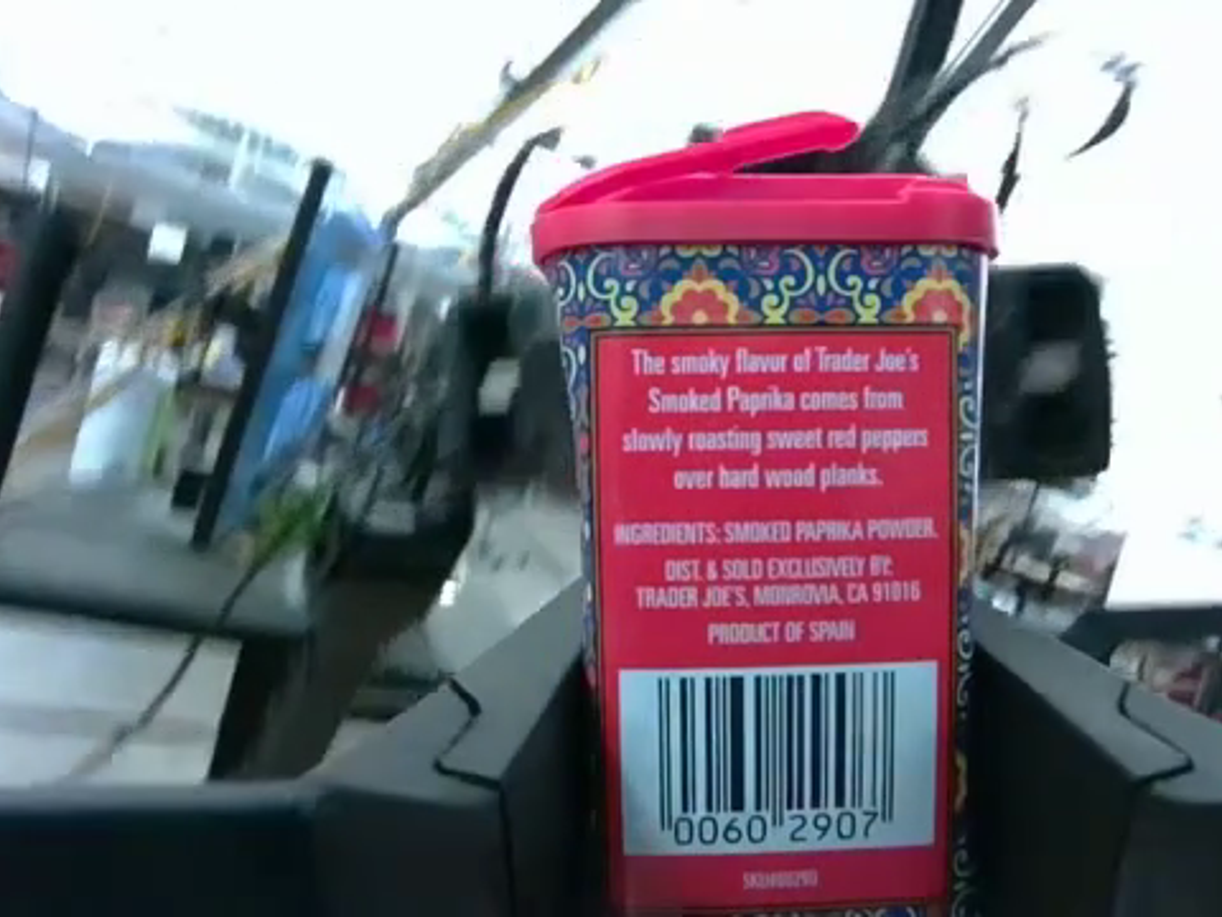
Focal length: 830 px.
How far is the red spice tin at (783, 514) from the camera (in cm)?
7.5
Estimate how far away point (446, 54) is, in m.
3.099
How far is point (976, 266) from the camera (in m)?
0.077
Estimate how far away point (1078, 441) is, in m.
0.222
